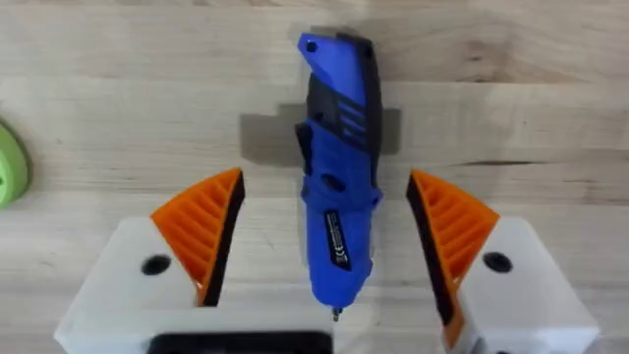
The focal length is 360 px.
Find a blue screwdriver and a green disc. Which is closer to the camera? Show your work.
Blue screwdriver: pixel (339, 138), depth ~ 22.0 cm
Green disc: pixel (14, 170), depth ~ 26.1 cm
Compare the depths: 22.0 < 26.1
Answer: blue screwdriver
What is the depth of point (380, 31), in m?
0.232
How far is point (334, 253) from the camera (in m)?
0.248
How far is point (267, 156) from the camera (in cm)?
27.0
